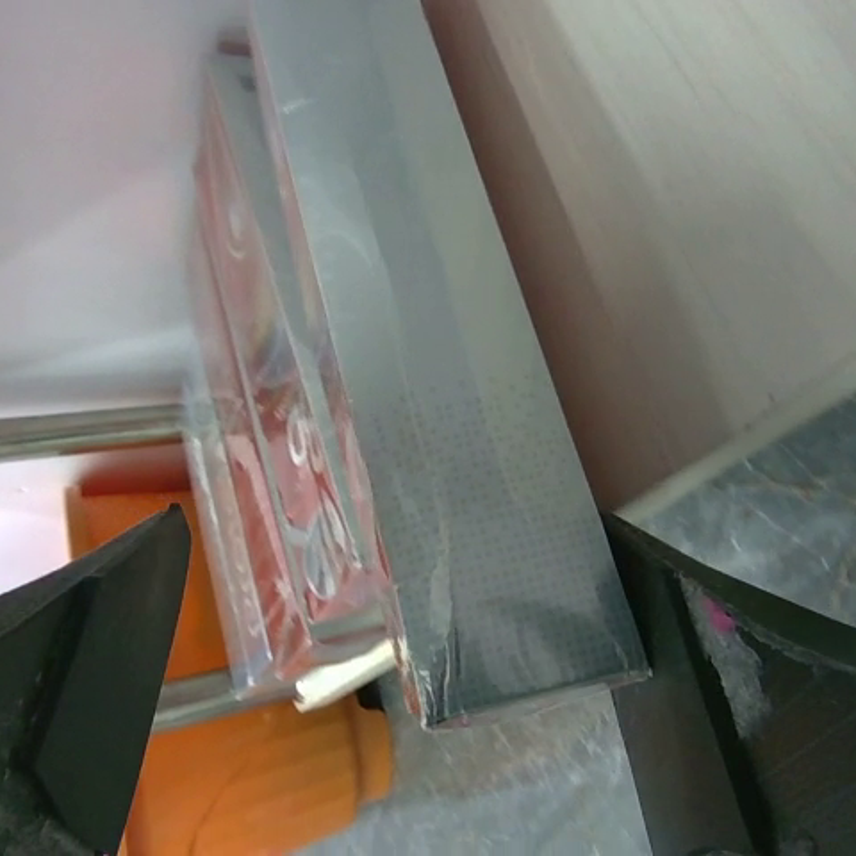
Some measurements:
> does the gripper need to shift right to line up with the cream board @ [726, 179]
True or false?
True
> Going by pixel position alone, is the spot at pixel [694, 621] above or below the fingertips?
Below
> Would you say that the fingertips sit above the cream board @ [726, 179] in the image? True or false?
False
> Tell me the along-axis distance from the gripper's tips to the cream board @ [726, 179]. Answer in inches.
0.9
